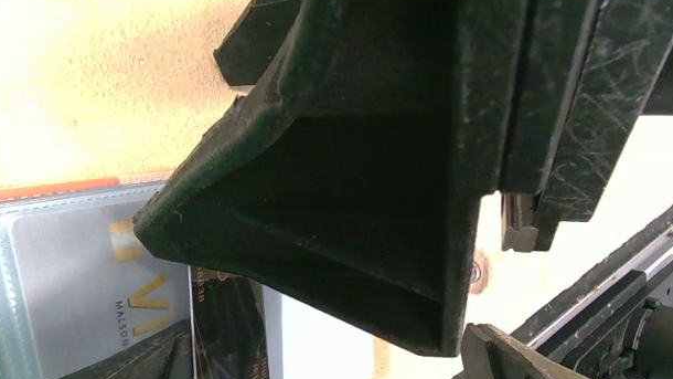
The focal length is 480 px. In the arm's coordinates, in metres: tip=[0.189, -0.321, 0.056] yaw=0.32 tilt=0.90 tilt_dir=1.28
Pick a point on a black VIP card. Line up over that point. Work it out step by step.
Black VIP card: at (232, 368)
Where the gripper would land: (287, 309)
Error right in the image ≈ -0.025 m
Error up in the image ≈ -0.014 m
Image right, in the arm's axes = (cos(yaw), sin(yaw)) = (cos(0.32), sin(0.32)) = (0.949, 0.315)
Image up, in the arm's axes = (-sin(yaw), cos(yaw)) = (-0.315, 0.949)
Move = error right * image right + error up * image up = -0.025 * (0.949, 0.315) + (-0.014) * (-0.315, 0.949) = (-0.019, -0.021) m
Target = tip + move = (0.189, -0.321) + (-0.019, -0.021) = (0.170, -0.342) m
Distance to move = sqrt((-0.019)^2 + (-0.021)^2) = 0.028 m
Lined up to begin with (within 0.02 m)? 0.028 >= 0.02, so no
